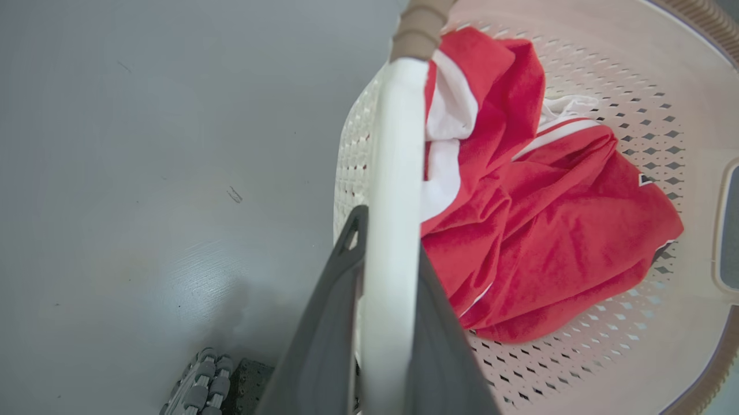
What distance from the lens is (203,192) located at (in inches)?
14.35

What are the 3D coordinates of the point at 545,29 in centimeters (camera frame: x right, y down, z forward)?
(11.2, -10.7, 17.4)

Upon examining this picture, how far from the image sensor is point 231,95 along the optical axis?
14.17 inches

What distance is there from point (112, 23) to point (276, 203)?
0.281 metres

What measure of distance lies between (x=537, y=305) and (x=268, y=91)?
1.246ft

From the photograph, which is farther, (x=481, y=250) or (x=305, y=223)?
(x=305, y=223)

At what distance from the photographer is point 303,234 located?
41.1cm

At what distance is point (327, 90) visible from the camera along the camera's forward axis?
0.395 m

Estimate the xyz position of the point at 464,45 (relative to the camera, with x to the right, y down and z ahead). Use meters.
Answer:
(0.042, -0.067, 0.123)

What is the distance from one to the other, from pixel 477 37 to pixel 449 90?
0.026m

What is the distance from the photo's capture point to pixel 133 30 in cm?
31.4

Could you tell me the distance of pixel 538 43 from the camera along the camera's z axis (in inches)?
7.26

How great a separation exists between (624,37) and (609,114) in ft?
0.242

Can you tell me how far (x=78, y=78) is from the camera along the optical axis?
302mm

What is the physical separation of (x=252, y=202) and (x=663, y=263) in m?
0.436

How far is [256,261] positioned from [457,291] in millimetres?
302

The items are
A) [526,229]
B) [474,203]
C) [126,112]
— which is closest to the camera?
[474,203]

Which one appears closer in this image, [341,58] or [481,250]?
[481,250]

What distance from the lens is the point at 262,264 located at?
39.7 cm

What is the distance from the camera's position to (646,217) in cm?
20.4

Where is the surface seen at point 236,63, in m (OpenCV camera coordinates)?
(-0.169, -0.172, 0.356)

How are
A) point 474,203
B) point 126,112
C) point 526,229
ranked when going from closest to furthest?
point 474,203
point 526,229
point 126,112

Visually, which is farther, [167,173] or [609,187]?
[167,173]
